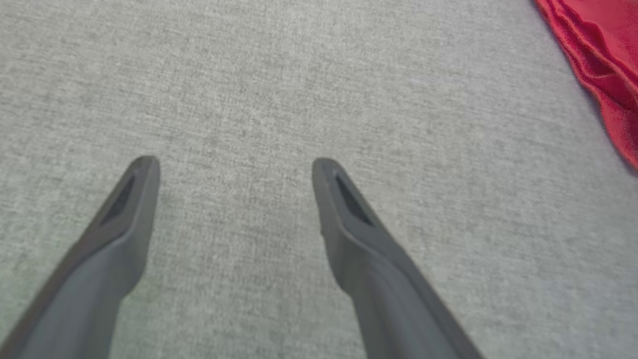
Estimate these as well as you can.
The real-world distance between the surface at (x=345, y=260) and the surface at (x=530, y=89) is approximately 13.8 cm.
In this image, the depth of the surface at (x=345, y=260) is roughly 8.6 cm.
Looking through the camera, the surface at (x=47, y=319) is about 6.0 cm away.
